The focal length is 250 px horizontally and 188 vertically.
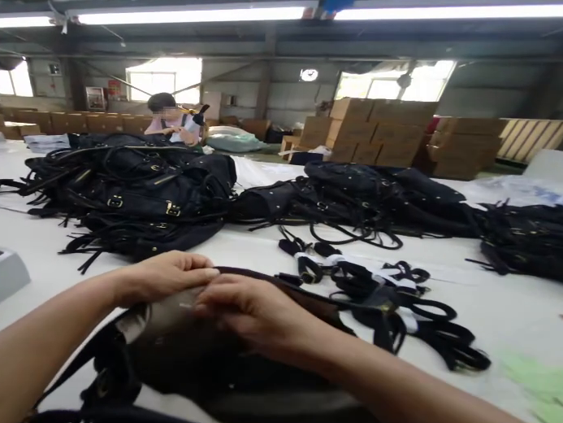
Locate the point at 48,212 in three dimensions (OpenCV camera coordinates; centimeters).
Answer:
(-70.6, 2.0, 63.0)

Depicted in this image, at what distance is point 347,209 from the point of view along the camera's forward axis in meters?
0.999

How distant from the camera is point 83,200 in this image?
0.574 metres

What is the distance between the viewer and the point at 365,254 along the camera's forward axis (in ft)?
2.664

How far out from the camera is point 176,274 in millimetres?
269

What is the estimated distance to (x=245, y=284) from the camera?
26.4cm

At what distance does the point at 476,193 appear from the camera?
5.264ft

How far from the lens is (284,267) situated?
65.1 centimetres

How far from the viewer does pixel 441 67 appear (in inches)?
331.73

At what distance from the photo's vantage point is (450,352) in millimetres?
545

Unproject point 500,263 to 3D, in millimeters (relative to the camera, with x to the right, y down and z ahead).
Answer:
(542, 166, 906)
